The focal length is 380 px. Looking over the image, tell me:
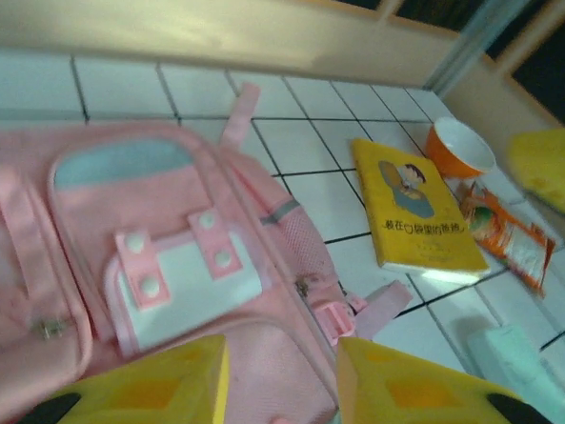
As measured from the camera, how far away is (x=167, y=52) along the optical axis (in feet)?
1.698

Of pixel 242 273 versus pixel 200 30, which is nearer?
pixel 242 273

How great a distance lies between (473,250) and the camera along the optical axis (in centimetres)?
48.3

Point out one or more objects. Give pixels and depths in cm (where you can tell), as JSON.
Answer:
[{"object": "orange snack packet", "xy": [506, 234], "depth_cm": 52.9}, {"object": "yellow book", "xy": [415, 216], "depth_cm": 49.2}, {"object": "orange-sided bowl", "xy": [458, 149]}]

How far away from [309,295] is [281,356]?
7.4cm

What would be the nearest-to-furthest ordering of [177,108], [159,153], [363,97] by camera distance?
[159,153] → [177,108] → [363,97]

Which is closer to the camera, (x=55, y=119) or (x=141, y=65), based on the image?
(x=55, y=119)

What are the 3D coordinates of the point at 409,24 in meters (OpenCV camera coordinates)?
(0.230, -0.340, 0.687)

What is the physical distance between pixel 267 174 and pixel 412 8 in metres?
0.482

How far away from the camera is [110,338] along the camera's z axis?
0.756ft

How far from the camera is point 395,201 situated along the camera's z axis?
0.497 m

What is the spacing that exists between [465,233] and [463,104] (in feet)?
1.445

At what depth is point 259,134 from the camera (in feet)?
1.611

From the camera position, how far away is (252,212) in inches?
13.32

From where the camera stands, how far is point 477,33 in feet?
2.496

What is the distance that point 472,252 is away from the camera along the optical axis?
479mm

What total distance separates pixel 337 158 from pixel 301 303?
0.273m

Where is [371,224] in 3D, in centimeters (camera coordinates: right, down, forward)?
(10.9, 1.5, 46.6)
